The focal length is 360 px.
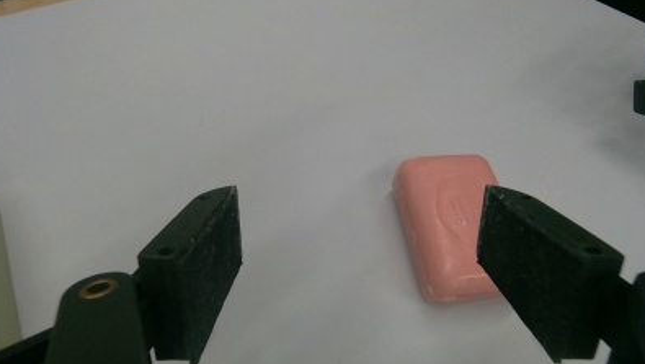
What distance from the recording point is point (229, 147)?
0.744ft

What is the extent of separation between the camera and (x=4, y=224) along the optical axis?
0.613 ft

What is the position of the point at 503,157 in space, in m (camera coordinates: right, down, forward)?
(0.121, -0.016, 0.236)

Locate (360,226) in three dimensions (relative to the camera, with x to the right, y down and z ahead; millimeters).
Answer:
(21, 25, 200)

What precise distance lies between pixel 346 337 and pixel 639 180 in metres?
0.221

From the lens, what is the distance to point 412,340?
0.542 ft

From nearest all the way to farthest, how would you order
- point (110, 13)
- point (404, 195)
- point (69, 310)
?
point (69, 310)
point (404, 195)
point (110, 13)

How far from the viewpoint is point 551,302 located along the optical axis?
0.073 meters

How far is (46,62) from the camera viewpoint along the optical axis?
0.263 meters

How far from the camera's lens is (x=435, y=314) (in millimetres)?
173

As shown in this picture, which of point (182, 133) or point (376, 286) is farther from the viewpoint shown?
point (182, 133)

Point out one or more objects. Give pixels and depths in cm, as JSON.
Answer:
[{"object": "soap", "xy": [446, 226], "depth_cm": 17.0}]

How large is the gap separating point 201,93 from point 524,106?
240 millimetres

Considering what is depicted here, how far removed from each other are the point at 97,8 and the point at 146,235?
0.238 m

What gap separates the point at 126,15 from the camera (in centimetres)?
30.5

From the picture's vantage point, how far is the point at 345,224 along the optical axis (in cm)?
19.9

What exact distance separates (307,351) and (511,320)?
0.102 metres

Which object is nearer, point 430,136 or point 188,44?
point 430,136
